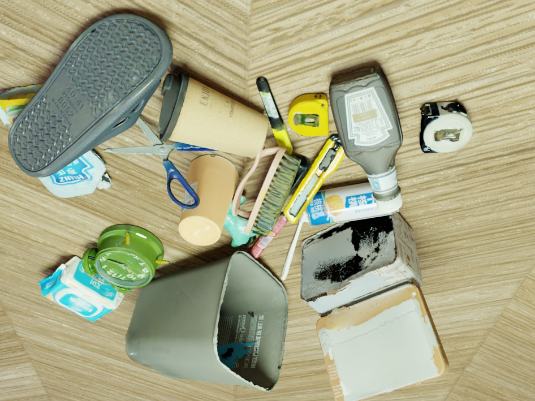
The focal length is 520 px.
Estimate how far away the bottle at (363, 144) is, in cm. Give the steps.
Opposite edges: (352, 69), (392, 212)
Actual size across the view ≈ 19.5 cm
Size in the image = √((392 − 352)² + (212 − 69)²) = 148 px
Depth = focal length × actual size ÷ size in the image = 520 × 19.5 ÷ 148 = 68.5 cm
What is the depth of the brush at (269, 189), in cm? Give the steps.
Opposite edges: (285, 148), (243, 233)
Actual size across the view ≈ 13.6 cm
Size in the image = √((285 − 243)² + (233 − 148)²) = 95 px
Depth = focal length × actual size ÷ size in the image = 520 × 13.6 ÷ 95 = 74.4 cm
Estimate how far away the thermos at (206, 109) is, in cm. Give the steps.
Opposite edges: (161, 104), (269, 124)
Actual size across the view ≈ 14.3 cm
Size in the image = √((269 − 161)² + (124 − 104)²) = 110 px
Depth = focal length × actual size ÷ size in the image = 520 × 14.3 ÷ 110 = 67.6 cm
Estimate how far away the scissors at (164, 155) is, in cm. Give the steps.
Opposite edges: (111, 148), (194, 208)
Actual size across the view ≈ 14.0 cm
Size in the image = √((194 − 111)² + (208 − 148)²) = 102 px
Depth = focal length × actual size ÷ size in the image = 520 × 14.0 ÷ 102 = 71.4 cm
